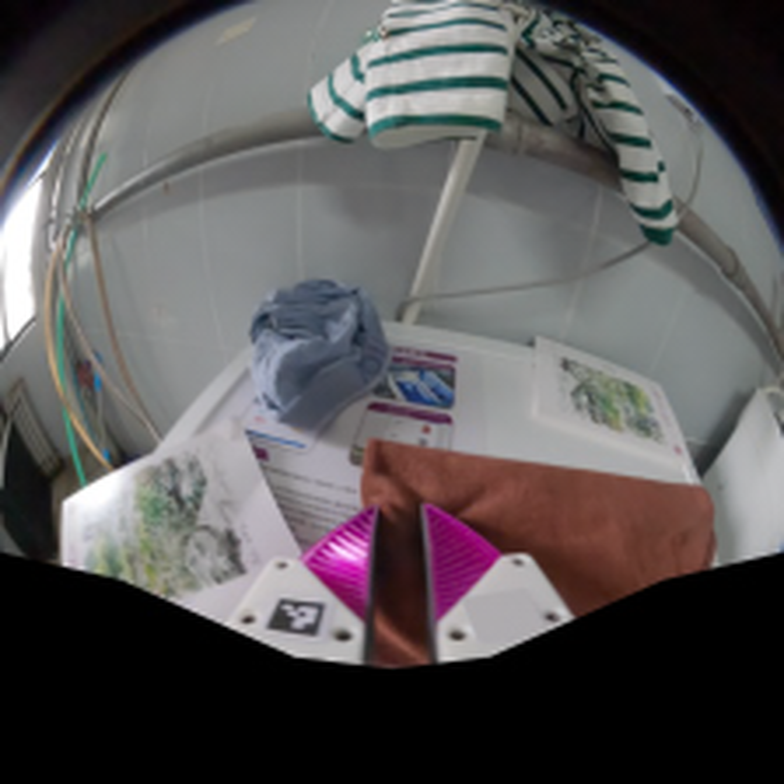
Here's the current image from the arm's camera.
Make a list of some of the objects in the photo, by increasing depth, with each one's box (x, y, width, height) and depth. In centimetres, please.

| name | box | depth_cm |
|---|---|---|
| brown cloth | [360, 441, 354, 227] | 16.0 |
| paper with green painting | [63, 434, 238, 186] | 16.2 |
| metal pipe | [402, 133, 84, 193] | 19.2 |
| crumpled blue cloth | [248, 280, 140, 150] | 27.9 |
| paper with green painting | [536, 340, 154, 122] | 31.2 |

